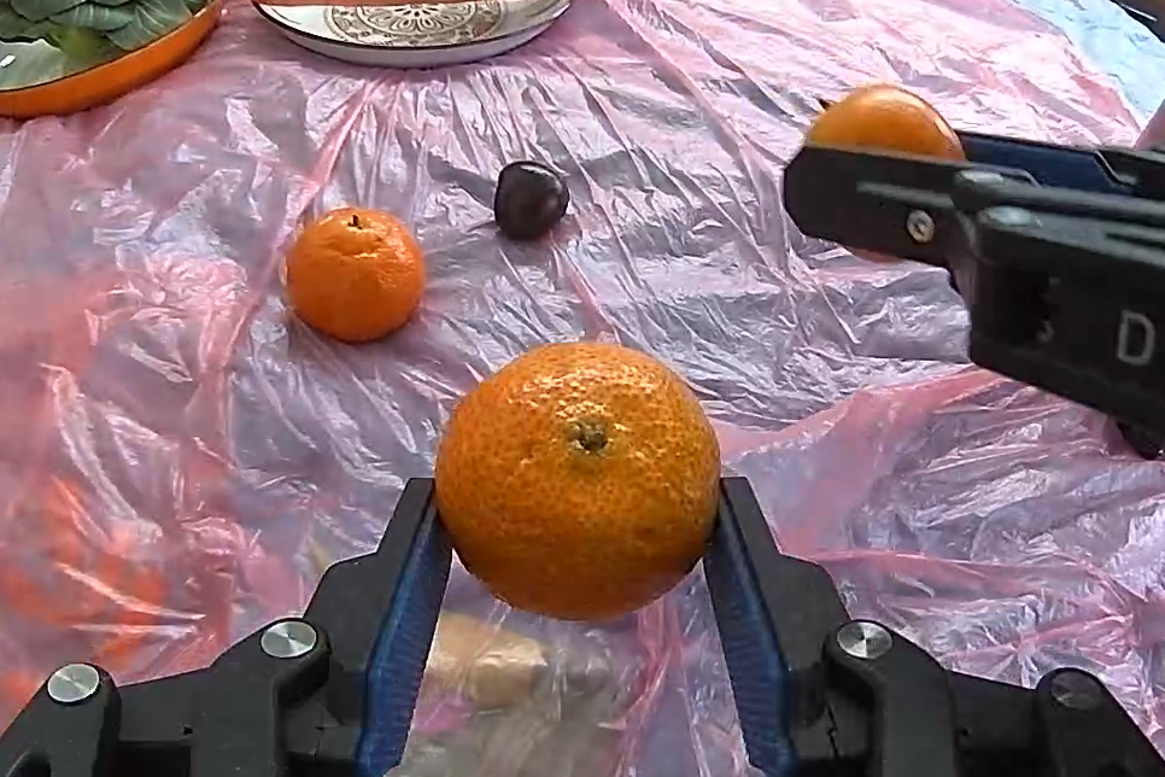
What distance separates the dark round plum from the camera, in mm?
268
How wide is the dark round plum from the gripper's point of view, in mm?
27
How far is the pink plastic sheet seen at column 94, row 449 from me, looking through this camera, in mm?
181
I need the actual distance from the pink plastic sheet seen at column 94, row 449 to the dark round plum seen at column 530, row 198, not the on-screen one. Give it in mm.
172
